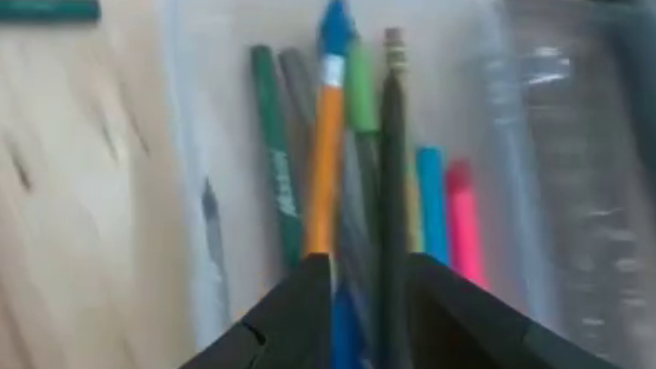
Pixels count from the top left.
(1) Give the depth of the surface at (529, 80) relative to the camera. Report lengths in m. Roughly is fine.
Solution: about 0.27 m
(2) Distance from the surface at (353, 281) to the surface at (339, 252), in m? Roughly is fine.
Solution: about 0.01 m
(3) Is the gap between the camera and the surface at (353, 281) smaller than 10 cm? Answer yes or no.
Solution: no
